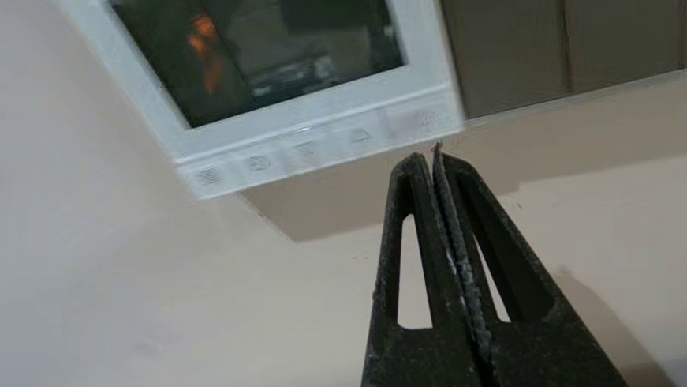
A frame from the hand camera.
The range offset of pixel (341, 182) beyond pixel (227, 80) is 40 mm.
Judging by eye, pixel (651, 33) is 120 mm from the camera.
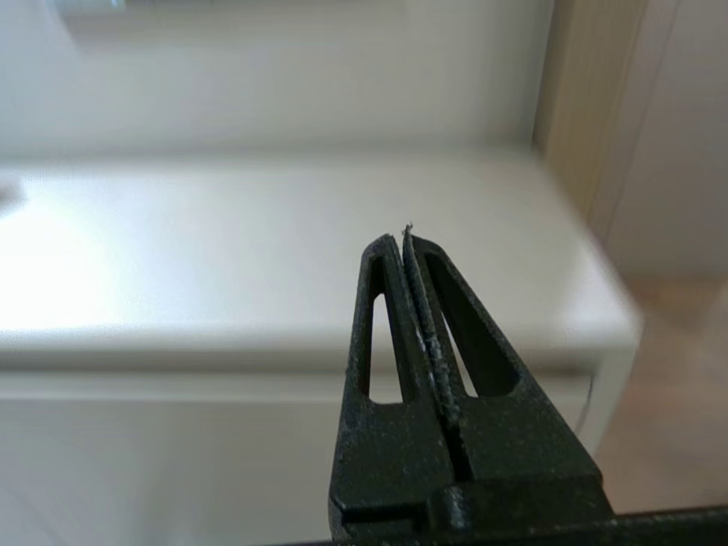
Judging by eye, pixel (249, 86) is 575 mm from the camera.
